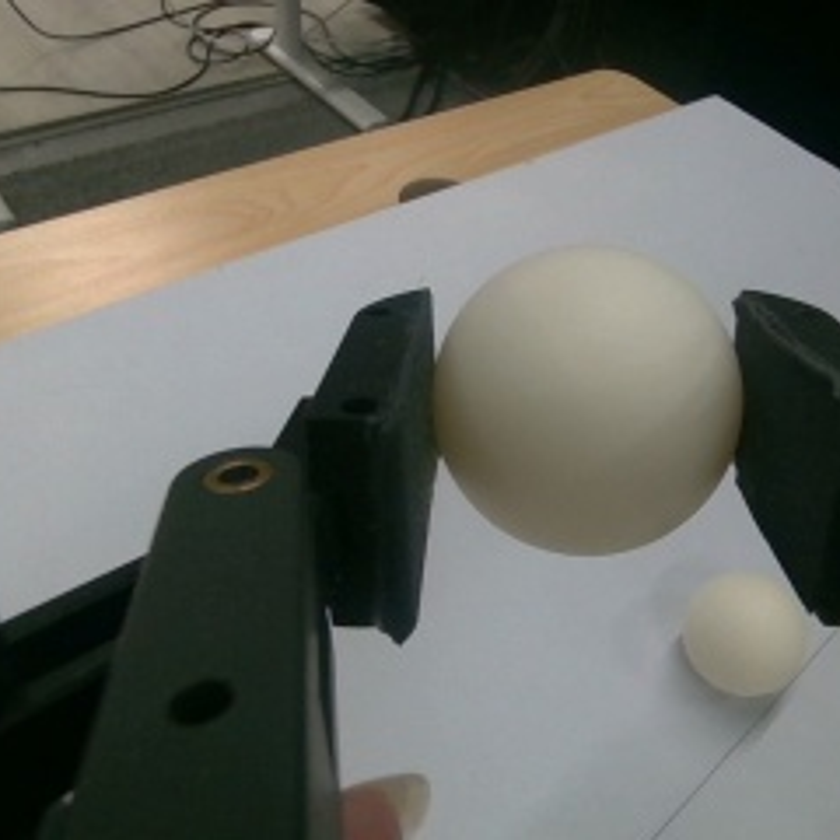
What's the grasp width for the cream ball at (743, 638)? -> 0.039 m
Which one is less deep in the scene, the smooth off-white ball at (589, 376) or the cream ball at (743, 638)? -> the smooth off-white ball
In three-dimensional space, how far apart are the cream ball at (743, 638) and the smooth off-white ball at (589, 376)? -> 0.167 m
